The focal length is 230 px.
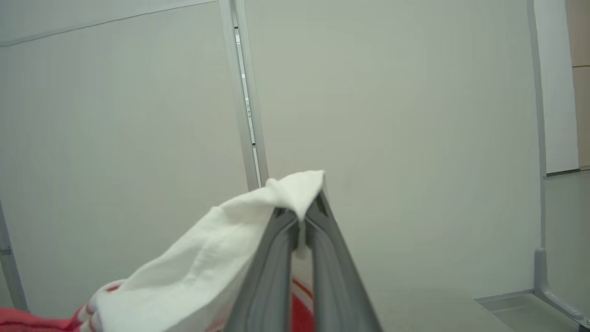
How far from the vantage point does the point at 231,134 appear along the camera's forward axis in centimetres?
78.8

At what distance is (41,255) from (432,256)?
1.473m

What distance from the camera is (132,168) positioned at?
80.2 centimetres

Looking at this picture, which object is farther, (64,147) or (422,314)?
(64,147)

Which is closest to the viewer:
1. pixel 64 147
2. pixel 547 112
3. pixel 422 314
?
pixel 422 314

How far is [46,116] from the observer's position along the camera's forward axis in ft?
2.625

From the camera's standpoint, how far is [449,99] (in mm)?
762

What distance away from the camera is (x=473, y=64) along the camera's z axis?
752 millimetres

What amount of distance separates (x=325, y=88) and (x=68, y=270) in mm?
1179

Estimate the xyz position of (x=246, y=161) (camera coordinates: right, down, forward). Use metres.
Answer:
(-0.166, -0.015, 0.793)

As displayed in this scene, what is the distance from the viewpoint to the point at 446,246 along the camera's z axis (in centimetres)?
78.9

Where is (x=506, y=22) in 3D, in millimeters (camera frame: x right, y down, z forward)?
(727, -491, 737)

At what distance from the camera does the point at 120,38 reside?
779mm

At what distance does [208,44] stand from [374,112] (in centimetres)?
61.6

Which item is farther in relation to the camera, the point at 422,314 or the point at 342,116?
the point at 342,116

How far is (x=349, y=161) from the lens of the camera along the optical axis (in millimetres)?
789

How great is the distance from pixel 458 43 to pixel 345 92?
421mm

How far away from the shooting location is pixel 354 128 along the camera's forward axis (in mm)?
782

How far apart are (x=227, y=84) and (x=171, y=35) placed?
0.871 feet

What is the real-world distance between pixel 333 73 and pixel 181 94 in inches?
20.78

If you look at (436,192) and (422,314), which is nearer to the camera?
(422,314)

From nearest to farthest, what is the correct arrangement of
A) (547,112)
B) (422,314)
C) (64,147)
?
(422,314) < (547,112) < (64,147)

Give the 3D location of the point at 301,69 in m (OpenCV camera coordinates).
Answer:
(0.023, -0.330, 0.777)
